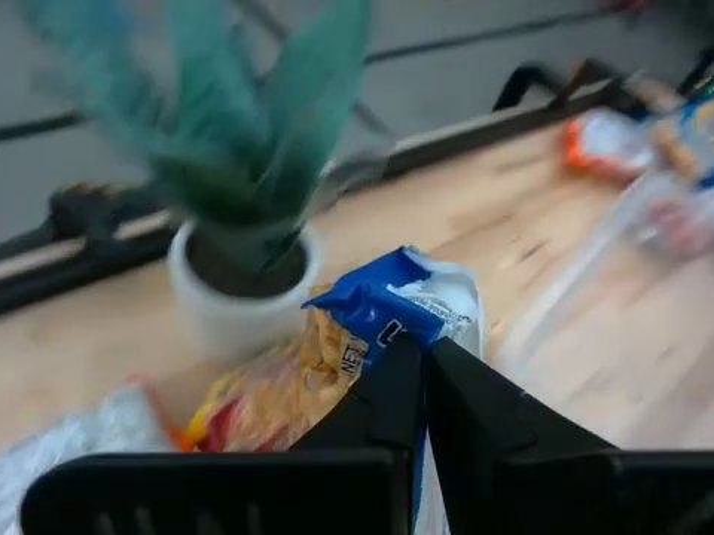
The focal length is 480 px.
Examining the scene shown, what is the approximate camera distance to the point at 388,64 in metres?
2.471

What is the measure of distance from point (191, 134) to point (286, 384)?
5.87 inches

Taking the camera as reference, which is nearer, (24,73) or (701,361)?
(701,361)

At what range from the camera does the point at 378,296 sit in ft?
0.367

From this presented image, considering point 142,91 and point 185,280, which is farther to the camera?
point 185,280

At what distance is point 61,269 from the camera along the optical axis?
0.365 m

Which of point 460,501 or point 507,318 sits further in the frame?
point 507,318

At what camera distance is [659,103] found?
70.6 centimetres

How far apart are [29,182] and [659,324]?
68.35 inches

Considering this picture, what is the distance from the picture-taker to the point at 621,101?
71.8 cm

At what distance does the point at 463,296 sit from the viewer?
0.121 metres

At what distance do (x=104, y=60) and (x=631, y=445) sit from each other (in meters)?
0.452

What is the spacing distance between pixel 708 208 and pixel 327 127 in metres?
0.579

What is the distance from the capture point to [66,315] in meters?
0.352

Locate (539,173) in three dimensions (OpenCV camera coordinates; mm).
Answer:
(237, -123, 616)

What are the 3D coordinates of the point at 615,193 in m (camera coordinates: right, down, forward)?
(0.344, -0.098, 0.627)

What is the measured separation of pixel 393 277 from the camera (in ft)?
0.404
